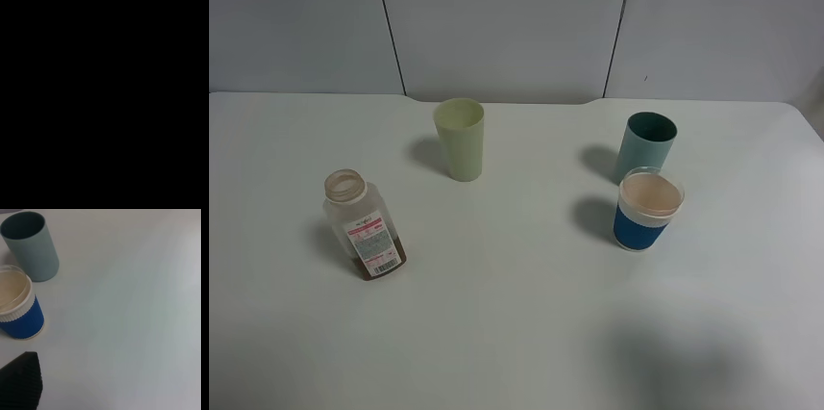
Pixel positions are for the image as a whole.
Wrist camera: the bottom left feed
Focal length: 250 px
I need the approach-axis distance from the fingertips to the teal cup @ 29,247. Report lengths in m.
0.297
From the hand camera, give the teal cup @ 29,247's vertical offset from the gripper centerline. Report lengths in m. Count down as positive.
-0.016
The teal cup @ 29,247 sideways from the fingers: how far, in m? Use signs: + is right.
-0.161
